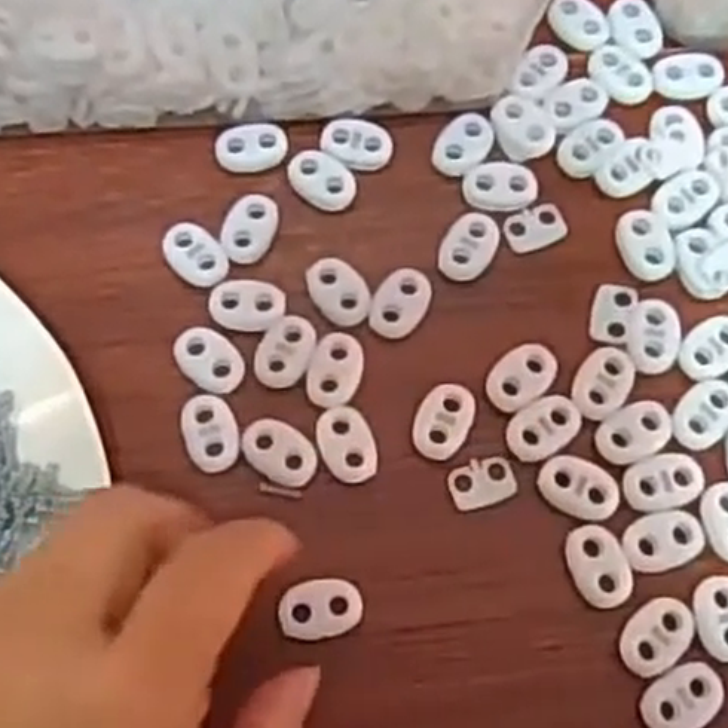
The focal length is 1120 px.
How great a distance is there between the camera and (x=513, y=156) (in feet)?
1.16

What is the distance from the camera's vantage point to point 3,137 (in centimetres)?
35.1

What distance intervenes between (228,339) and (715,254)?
0.15 m

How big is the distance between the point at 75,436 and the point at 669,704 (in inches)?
6.82

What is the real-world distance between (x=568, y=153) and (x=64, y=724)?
23.3 cm

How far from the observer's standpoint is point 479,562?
1.035ft

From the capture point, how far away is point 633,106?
1.187ft

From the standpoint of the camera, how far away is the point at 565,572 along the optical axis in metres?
0.31

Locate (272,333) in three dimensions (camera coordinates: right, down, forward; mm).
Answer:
(-27, -9, 331)

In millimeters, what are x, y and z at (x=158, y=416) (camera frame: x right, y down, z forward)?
(-59, 15, 320)

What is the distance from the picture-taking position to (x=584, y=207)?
0.35 m

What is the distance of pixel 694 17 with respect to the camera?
362mm

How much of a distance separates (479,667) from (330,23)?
19.7 centimetres

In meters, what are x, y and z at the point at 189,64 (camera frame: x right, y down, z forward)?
(-0.052, -0.090, 0.332)

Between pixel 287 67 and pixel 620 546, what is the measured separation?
174mm

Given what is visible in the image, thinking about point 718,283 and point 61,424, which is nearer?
point 61,424

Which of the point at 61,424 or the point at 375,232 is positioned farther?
the point at 375,232

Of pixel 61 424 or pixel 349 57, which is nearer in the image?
pixel 61 424

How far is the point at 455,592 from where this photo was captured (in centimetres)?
31.3

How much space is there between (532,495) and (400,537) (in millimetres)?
39

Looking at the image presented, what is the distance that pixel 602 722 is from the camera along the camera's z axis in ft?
0.99
